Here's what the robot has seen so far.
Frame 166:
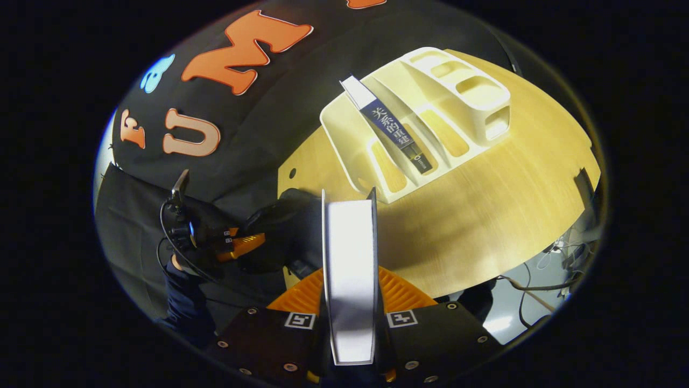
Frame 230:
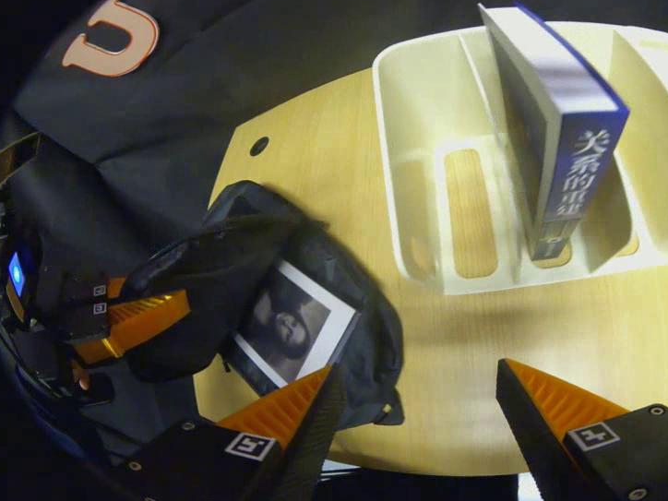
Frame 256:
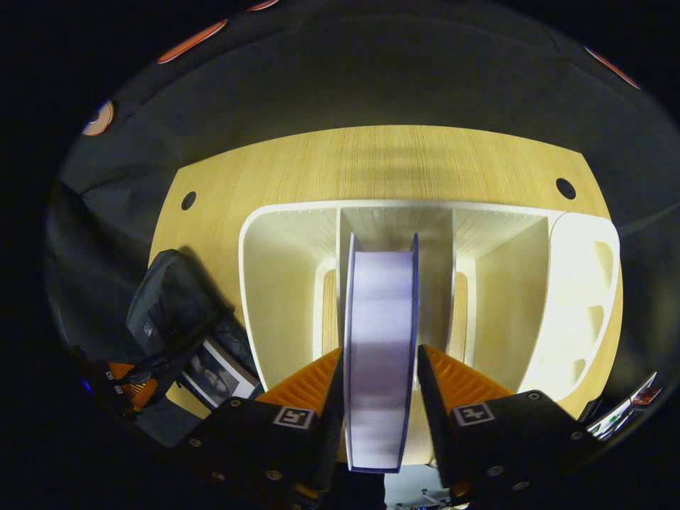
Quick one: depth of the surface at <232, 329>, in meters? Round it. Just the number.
0.36
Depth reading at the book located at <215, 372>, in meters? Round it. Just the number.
0.33
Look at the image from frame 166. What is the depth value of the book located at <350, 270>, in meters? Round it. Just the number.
0.11
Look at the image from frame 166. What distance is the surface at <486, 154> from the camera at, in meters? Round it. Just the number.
0.26
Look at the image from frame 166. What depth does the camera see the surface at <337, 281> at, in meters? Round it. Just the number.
0.10
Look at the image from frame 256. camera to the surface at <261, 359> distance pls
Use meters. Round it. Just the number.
0.21
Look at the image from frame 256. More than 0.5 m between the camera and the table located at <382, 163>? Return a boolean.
false
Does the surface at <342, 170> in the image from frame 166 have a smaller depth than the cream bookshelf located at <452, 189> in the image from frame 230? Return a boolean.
false
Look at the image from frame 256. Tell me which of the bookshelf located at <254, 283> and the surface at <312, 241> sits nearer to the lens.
bookshelf located at <254, 283>
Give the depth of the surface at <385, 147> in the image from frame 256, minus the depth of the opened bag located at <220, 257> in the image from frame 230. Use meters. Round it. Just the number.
0.10
